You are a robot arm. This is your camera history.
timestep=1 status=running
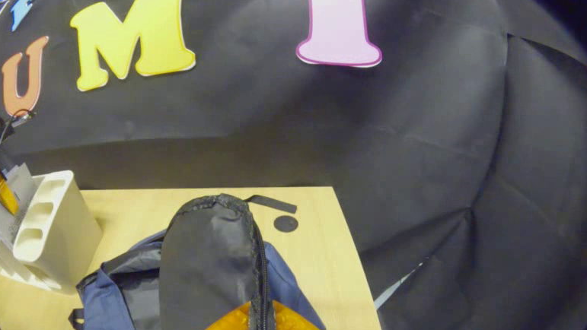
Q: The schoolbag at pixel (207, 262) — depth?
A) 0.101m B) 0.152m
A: B) 0.152m
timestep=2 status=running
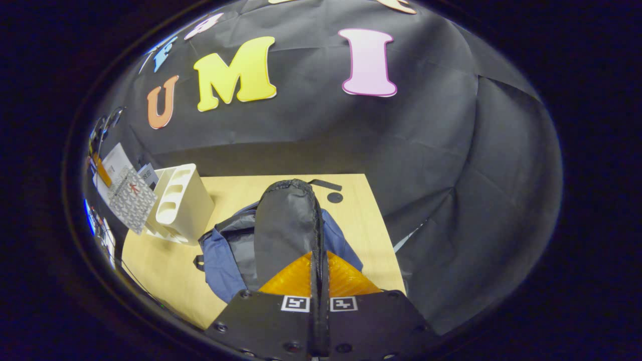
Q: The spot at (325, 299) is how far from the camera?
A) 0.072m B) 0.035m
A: A) 0.072m
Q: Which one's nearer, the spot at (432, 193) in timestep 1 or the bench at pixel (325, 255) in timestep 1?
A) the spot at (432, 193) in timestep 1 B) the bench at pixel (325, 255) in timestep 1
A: B) the bench at pixel (325, 255) in timestep 1
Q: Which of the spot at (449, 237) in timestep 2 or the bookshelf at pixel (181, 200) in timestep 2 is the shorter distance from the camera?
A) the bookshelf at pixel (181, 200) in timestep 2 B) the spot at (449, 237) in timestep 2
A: A) the bookshelf at pixel (181, 200) in timestep 2
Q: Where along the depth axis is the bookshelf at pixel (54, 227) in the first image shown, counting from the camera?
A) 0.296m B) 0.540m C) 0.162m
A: A) 0.296m
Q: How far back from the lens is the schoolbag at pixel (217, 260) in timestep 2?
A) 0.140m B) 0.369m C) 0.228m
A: B) 0.369m
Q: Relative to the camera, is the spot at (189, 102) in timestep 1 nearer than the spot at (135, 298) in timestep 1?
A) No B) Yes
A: A) No
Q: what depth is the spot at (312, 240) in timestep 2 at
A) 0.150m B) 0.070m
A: A) 0.150m
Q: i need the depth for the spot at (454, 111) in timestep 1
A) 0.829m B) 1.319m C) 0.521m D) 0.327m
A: C) 0.521m
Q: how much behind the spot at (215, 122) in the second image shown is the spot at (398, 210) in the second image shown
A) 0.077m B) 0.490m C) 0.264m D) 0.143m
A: C) 0.264m
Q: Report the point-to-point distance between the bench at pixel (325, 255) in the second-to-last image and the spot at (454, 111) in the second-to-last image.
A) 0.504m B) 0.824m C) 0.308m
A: A) 0.504m
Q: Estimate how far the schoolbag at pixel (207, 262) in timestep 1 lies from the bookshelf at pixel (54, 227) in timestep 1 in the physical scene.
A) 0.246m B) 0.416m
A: B) 0.416m
